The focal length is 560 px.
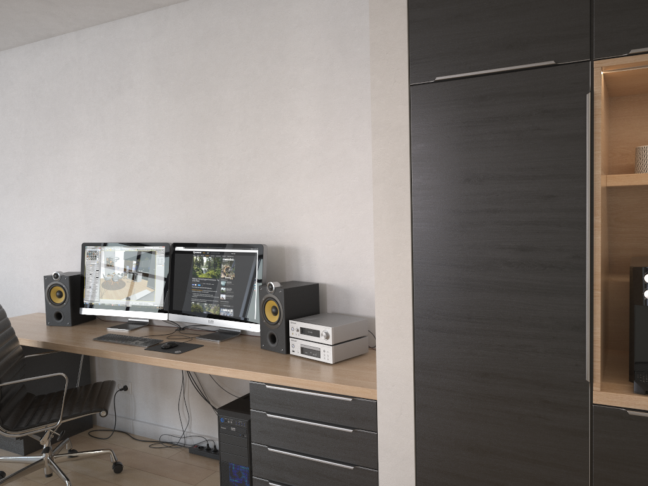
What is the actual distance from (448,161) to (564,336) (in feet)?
2.32

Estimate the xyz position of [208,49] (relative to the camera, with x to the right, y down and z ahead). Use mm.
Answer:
(-666, -1115, 3235)

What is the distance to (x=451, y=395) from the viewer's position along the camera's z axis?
2042 millimetres

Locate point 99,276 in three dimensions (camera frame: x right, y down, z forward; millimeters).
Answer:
(-1425, 215, 3566)

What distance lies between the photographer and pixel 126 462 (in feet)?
10.9

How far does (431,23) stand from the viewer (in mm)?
1992

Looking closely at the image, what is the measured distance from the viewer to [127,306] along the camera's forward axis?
11.4 ft

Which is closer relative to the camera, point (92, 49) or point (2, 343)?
point (2, 343)

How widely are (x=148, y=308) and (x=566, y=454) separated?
95.8 inches

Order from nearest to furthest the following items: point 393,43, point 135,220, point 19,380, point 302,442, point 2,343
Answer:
point 393,43 < point 302,442 < point 19,380 < point 2,343 < point 135,220

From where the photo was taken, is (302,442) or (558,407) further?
(302,442)

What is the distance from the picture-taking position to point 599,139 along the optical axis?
1.76 meters

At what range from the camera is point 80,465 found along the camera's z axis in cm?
328

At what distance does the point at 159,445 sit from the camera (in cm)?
353

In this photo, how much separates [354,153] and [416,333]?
1097mm

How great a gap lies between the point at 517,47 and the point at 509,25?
0.08 meters

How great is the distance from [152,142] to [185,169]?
0.32 metres

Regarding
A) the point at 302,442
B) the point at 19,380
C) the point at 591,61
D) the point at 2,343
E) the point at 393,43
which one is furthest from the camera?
the point at 2,343

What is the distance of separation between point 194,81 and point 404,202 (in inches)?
71.2

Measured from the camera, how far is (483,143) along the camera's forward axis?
1930mm

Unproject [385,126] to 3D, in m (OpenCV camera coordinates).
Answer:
(0.23, -0.43, 2.10)

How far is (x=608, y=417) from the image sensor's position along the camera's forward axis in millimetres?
1793

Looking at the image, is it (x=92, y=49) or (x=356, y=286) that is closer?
(x=356, y=286)
